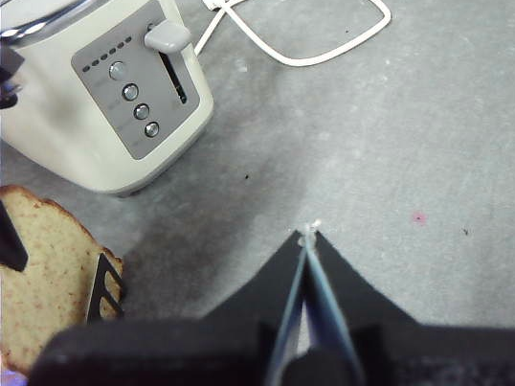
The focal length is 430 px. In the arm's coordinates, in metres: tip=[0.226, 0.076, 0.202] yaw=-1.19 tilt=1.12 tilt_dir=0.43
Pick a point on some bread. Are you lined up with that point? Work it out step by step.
Bread: at (45, 297)
Spot straight below the gripper: below the picture
Offset right in the picture ≈ -0.157 m
Offset up in the picture ≈ 0.032 m
Picture right, in the arm's axes = (cos(yaw), sin(yaw)) = (cos(-1.19), sin(-1.19)) = (0.372, -0.928)
Picture up, in the arm's axes = (-sin(yaw), cos(yaw)) = (0.928, 0.372)
Move = offset right × picture right + offset up × picture up = -0.157 × (0.372, -0.928) + 0.032 × (0.928, 0.372) = (-0.029, 0.158) m
Goal = tip + move = (0.226, 0.076) + (-0.029, 0.158) = (0.197, 0.234) m
Length of the move = √((-0.029)² + 0.158²) = 0.161 m
Lined up (within 0.02 m)? 0.161 ≥ 0.02, so no
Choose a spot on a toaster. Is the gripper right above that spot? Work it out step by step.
Toaster: at (113, 98)
Spot straight below the gripper: below the picture
Offset right in the picture ≈ -0.156 m
Offset up in the picture ≈ 0.176 m
Picture right, in the arm's axes = (cos(yaw), sin(yaw)) = (cos(-1.19), sin(-1.19)) = (0.372, -0.928)
Picture up, in the arm's axes = (-sin(yaw), cos(yaw)) = (0.928, 0.372)
Move = offset right × picture right + offset up × picture up = -0.156 × (0.372, -0.928) + 0.176 × (0.928, 0.372) = (0.105, 0.210) m
Goal = tip + move = (0.226, 0.076) + (0.105, 0.210) = (0.331, 0.286) m
Length of the move = √(0.105² + 0.210²) = 0.235 m
Lined up (within 0.02 m)? 0.235 ≥ 0.02, so no
